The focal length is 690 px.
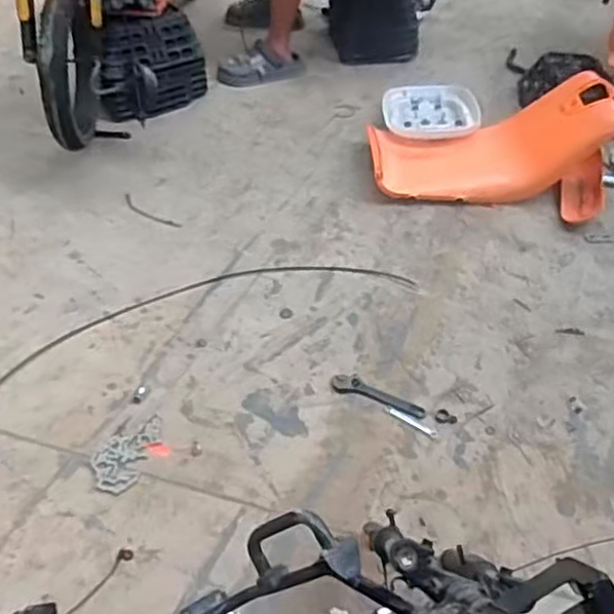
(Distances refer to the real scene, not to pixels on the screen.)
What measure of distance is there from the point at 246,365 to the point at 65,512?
1.436 feet

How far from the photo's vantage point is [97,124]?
190.9 cm

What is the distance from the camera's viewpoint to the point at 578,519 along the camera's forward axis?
1.173 meters

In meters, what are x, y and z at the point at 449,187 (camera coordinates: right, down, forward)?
(0.366, -0.302, 1.772)

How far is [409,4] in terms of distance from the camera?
219.4cm

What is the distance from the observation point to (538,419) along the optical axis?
132.6 cm

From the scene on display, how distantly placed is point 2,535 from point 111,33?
1.271 metres

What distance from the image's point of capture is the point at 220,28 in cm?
241.4

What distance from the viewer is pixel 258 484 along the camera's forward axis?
1.220 metres

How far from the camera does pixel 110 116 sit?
6.280 ft

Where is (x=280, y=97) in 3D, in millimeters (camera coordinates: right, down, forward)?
(-73, -623, 2132)

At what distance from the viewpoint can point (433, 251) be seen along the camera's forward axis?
5.402 ft

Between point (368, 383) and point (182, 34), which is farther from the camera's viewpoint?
point (182, 34)

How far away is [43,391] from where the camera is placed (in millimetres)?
1359

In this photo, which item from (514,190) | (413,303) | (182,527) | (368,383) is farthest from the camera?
(514,190)

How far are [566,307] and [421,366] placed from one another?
1.284 feet

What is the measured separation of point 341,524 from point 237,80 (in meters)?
1.498

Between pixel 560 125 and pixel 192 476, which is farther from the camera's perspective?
pixel 560 125

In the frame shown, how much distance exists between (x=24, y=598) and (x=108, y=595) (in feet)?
0.414

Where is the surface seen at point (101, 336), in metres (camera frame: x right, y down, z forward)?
(-0.421, 0.064, 1.453)

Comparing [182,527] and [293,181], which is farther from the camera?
[293,181]

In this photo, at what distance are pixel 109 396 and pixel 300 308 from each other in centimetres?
44.2

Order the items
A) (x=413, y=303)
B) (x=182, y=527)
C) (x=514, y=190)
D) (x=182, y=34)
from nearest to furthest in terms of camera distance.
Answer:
1. (x=182, y=527)
2. (x=413, y=303)
3. (x=514, y=190)
4. (x=182, y=34)
